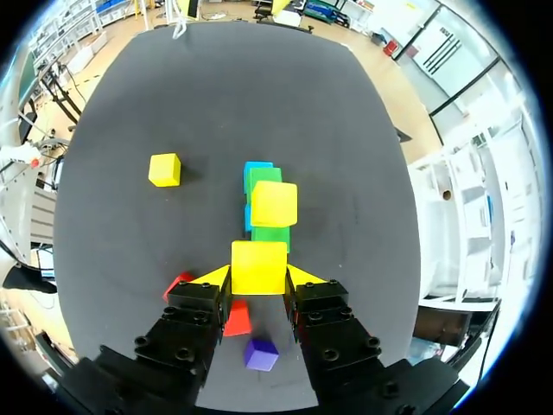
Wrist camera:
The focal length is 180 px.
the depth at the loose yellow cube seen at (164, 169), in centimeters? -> 17.6 cm.
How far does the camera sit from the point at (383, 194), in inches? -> 10.1 in.
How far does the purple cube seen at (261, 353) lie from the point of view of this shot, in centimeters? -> 14.6 cm.
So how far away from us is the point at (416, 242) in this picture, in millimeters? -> 251 mm.
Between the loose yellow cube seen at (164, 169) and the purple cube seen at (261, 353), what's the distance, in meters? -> 0.227 m.
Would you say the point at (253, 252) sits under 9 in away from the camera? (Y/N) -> Y.
